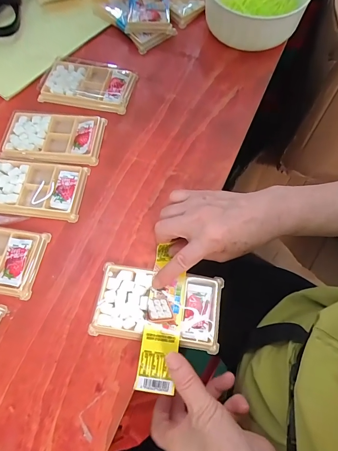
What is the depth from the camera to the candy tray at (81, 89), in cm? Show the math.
Edges: (41, 79), (131, 93)
Physical span across the line of sight ≈ 14.0 cm
Span in the image = √((131 - 41)² + (93 - 79)²) = 91 px
Focal length ≈ 290 px
Depth = focal length × physical span / span in the image = 290 × 14.0 / 91 = 44.6 cm
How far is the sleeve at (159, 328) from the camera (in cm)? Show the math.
Edges: (170, 243), (153, 393)
Physical span across the line of sight ≈ 16.2 cm
Span in the image = √((170 - 153)² + (393 - 243)²) = 151 px
Depth = focal length × physical span / span in the image = 290 × 16.2 / 151 = 31.1 cm
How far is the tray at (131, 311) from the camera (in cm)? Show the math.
Edges: (97, 298), (219, 317)
Physical span across the line of sight ≈ 13.5 cm
Span in the image = √((219 - 97)² + (317 - 298)²) = 123 px
Depth = focal length × physical span / span in the image = 290 × 13.5 / 123 = 31.8 cm
